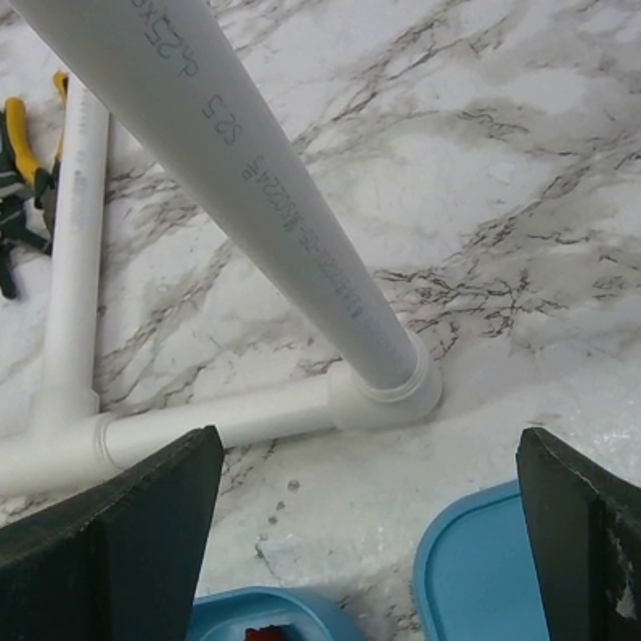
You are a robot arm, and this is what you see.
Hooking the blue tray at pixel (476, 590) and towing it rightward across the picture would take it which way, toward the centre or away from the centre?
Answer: away from the centre
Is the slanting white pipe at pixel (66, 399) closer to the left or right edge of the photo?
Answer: left
